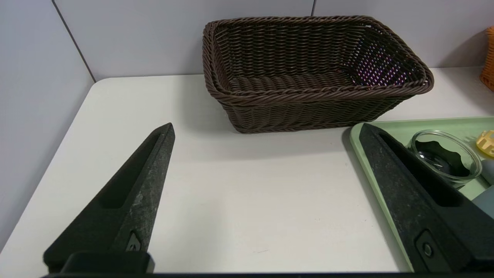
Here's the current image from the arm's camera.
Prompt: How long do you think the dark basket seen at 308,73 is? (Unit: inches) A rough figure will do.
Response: 12

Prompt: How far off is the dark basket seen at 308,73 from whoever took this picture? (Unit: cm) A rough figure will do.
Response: 47

